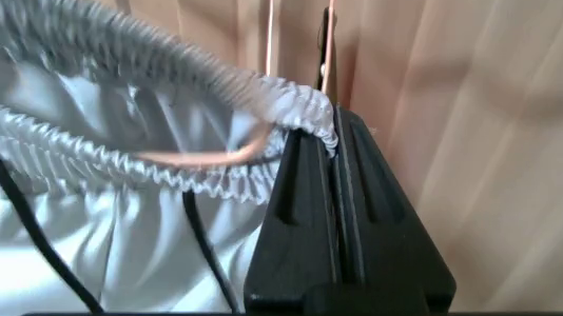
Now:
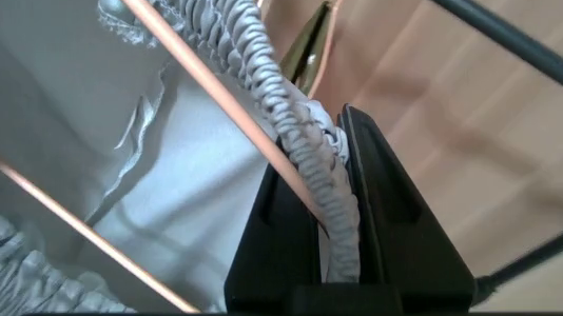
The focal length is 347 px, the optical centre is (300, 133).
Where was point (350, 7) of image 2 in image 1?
[359, 6]
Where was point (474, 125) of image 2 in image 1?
[544, 85]
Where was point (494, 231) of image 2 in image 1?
out of view
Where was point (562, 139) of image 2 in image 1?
out of view
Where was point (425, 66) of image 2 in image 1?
[461, 40]
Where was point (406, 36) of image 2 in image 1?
[428, 15]
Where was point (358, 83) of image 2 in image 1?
[395, 83]
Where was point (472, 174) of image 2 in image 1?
out of view
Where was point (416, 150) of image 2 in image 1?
[485, 133]
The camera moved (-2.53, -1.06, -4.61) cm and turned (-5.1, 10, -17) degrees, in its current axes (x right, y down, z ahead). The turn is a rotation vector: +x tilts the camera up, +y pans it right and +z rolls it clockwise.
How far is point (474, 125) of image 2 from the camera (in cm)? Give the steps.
In image 1: (544, 85)
Lens distortion: small
Corrected for the turn = (544, 85) rotated by (5.1, -10, 17) degrees = (472, 119)
Disparity in y = 119 - 125 = -6 px, too small to triangulate
Estimated depth ≈ 63.6 cm
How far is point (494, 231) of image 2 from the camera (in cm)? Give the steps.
In image 1: out of view, so can't triangulate
Estimated depth ≈ 75.7 cm
